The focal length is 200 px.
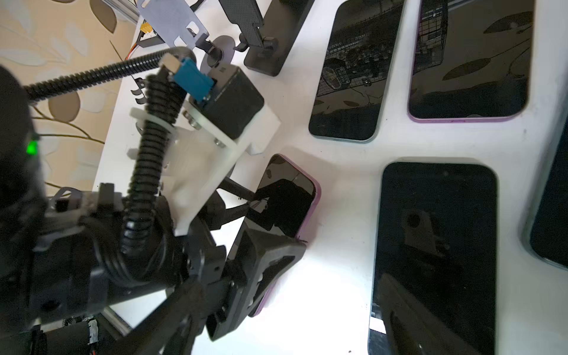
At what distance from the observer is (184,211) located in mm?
111

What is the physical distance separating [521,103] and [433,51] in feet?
0.237

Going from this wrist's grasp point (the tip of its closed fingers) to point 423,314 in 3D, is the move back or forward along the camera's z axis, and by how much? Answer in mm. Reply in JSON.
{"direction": "back", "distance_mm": 26}

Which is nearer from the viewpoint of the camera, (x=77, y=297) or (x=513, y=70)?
(x=77, y=297)

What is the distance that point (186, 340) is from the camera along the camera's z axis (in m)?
0.081

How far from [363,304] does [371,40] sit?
231 millimetres

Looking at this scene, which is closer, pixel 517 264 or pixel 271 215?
pixel 517 264

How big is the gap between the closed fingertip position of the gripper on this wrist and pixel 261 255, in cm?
2.7

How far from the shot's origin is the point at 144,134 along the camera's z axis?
91mm

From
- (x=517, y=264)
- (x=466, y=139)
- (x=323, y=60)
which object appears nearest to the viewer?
(x=517, y=264)

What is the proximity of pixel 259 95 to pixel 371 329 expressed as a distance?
0.596 feet

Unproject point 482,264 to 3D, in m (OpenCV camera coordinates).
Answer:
(0.122, 0.056, 0.128)

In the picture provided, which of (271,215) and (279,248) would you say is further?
(271,215)

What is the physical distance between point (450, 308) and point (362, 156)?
12.0 cm

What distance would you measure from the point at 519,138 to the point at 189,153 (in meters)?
0.218

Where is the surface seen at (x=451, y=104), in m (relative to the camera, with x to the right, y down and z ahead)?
(0.125, -0.049, 0.155)

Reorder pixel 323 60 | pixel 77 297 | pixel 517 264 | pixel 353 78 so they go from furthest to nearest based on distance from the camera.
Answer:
1. pixel 323 60
2. pixel 353 78
3. pixel 517 264
4. pixel 77 297

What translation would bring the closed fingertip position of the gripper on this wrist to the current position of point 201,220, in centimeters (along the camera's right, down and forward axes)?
(-5.3, -2.3, 2.5)

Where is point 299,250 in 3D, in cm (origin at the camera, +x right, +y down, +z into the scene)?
(0.7, 6.4, 17.2)

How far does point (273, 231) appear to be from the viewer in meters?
0.192

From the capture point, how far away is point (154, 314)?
0.068 meters

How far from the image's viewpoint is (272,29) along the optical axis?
280 mm

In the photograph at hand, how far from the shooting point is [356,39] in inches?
8.28

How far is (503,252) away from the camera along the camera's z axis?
130 millimetres

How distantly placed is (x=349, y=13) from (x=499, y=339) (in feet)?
0.946

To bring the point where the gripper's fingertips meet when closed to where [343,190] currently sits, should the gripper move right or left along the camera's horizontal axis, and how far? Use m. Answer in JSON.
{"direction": "right", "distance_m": 0.051}

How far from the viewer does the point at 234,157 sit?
0.388ft
